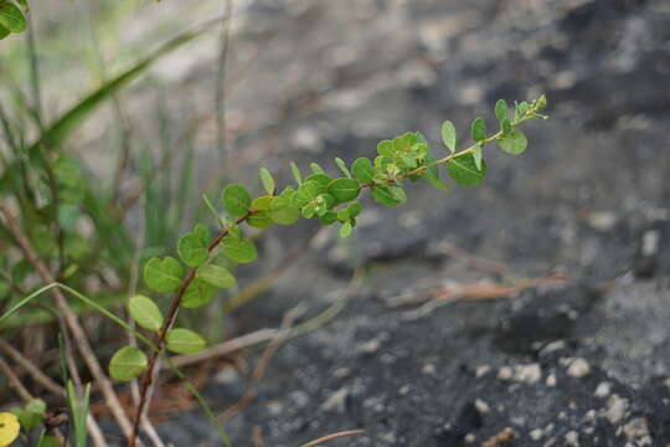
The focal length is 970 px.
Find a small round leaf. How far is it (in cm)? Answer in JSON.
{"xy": [216, 276], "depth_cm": 31.1}
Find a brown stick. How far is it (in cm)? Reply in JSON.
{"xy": [259, 369], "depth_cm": 41.7}
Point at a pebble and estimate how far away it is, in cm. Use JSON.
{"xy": [521, 373], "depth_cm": 36.1}
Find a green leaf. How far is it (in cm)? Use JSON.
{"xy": [184, 342], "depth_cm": 31.9}
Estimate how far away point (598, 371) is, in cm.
35.2
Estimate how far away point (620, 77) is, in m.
0.51
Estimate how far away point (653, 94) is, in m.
0.49
